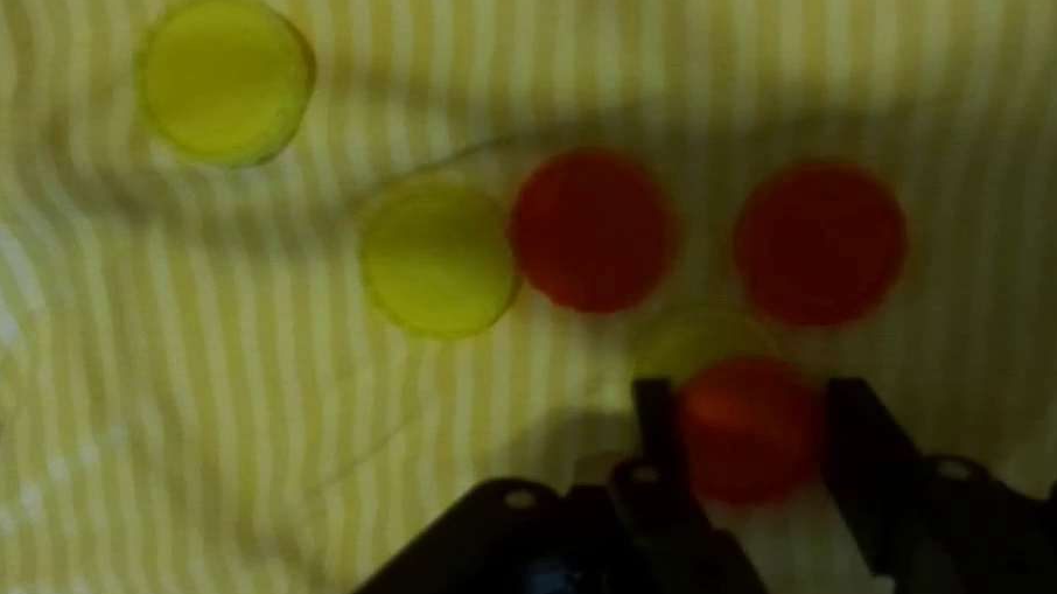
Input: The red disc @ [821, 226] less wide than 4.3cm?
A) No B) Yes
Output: B)
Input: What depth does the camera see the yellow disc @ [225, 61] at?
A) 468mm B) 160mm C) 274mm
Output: B)
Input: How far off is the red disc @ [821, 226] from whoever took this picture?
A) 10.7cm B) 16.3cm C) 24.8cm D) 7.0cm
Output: B)
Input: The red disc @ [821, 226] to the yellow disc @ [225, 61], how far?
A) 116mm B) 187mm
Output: A)
